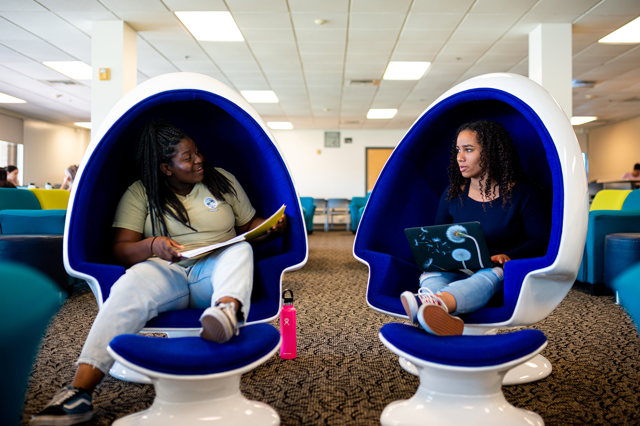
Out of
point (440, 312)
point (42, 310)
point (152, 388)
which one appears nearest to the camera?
point (42, 310)

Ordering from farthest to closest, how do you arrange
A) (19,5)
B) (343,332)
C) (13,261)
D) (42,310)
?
(19,5), (13,261), (343,332), (42,310)

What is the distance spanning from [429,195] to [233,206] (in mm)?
945

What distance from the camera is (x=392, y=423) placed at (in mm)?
1211

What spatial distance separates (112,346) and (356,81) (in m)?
6.21

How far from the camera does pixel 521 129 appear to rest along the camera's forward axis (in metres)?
1.79

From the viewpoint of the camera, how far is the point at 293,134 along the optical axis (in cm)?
1089

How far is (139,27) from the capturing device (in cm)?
463

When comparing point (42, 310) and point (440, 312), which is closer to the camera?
point (42, 310)

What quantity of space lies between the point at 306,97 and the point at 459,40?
3414mm

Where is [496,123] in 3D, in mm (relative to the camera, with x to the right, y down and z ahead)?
(751, -384, 1718)

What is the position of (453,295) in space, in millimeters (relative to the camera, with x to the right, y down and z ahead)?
(447, 278, 1351)

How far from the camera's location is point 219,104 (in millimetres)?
1712

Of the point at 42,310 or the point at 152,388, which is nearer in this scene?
the point at 42,310

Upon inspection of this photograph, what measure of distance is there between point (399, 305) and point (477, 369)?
0.41 metres

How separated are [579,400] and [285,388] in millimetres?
1047

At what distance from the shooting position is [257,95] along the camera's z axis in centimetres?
760

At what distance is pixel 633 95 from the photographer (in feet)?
25.2

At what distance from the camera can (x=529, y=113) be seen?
145 centimetres

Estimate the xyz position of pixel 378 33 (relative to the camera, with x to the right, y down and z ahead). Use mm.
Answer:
(682, -2106, 4734)

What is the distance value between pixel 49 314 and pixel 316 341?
1430 mm

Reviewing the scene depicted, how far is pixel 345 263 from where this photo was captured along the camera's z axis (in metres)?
4.64

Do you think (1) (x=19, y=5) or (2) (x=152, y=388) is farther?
(1) (x=19, y=5)
